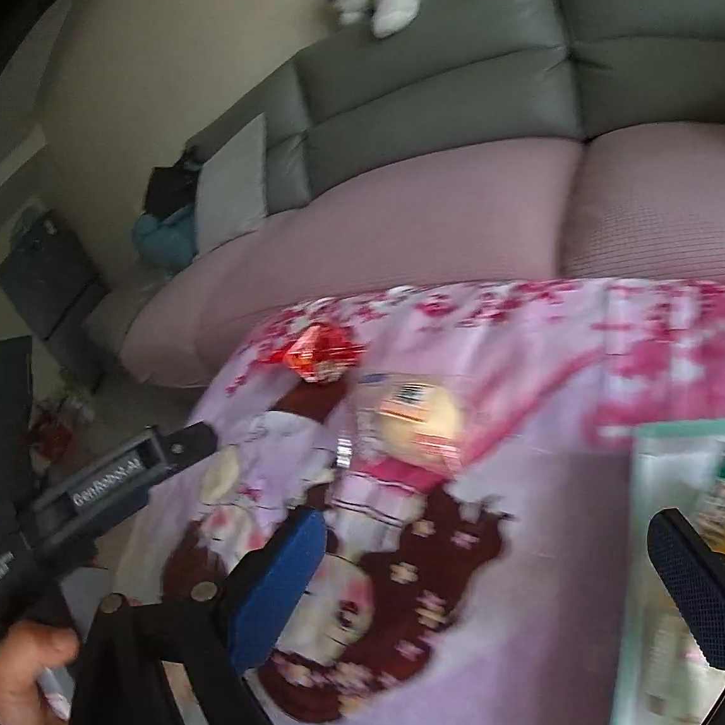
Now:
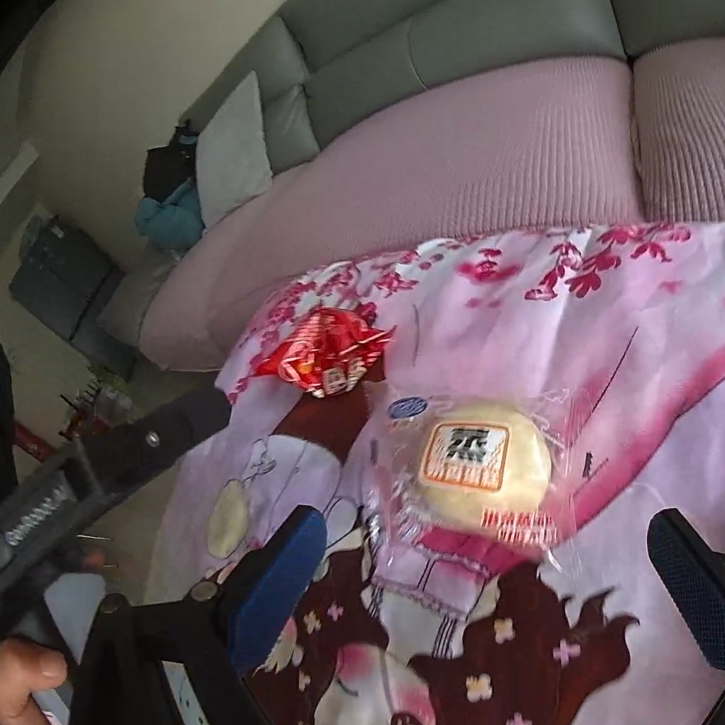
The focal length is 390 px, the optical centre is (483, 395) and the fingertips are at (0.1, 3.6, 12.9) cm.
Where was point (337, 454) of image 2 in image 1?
[319, 421]
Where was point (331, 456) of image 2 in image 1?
[315, 423]
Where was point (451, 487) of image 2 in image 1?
[396, 436]
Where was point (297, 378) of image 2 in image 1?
[296, 367]
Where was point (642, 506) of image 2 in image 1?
[516, 447]
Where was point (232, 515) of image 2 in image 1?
[225, 471]
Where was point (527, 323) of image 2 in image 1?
[458, 341]
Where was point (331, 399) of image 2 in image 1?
[318, 386]
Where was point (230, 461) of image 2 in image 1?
[229, 432]
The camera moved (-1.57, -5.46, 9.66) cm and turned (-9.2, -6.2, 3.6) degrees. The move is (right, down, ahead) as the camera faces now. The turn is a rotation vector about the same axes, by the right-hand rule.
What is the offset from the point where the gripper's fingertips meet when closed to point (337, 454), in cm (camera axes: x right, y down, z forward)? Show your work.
Same point in image 1: (319, 421)
Lens distortion: small
With the camera's turn undone = (319, 421) rotated by (9.2, 6.2, -3.6) degrees = (367, 367)
Shift in y = 367 - 454 = -87 px
Pixels from centre = 367 - 395 = -28 px
Depth = (focal length * move down - pixels from centre * move ahead) / shift = (390 * (-5.46) - (-28) * 9.66) / (-87) = (-2129.4 - (-270.48)) / (-87) = -1858.92 / (-87) = 21.4 cm
Right of the camera ~ -8.5 cm
Down from the camera ~ 3.4 cm
From the fingertips = (right, down, depth) - fingertips = (-8.5, 3.4, 21.4) - (0.1, 3.6, 12.9) = (-8.6, -0.2, 8.5) cm
Is that point where the fingertips would close? no
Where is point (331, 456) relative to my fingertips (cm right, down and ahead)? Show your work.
Same point in image 1: (315, 423)
Lens distortion: small
With the camera's turn undone = (315, 423) rotated by (9.2, 6.2, -3.6) degrees = (363, 369)
Shift in y = 369 - 456 = -87 px
Pixels from centre = 369 - 395 = -26 px
Depth = (focal length * move down - pixels from centre * move ahead) / shift = (390 * (-5.46) - (-26) * 9.66) / (-87) = (-2129.4 - (-251.16)) / (-87) = -1878.24 / (-87) = 21.6 cm
Right of the camera ~ -9.0 cm
Down from the camera ~ 3.6 cm
From the fingertips = (right, down, depth) - fingertips = (-9.0, 3.6, 21.6) - (0.1, 3.6, 12.9) = (-9.1, 0.0, 8.7) cm
Is that point where the fingertips would close? no
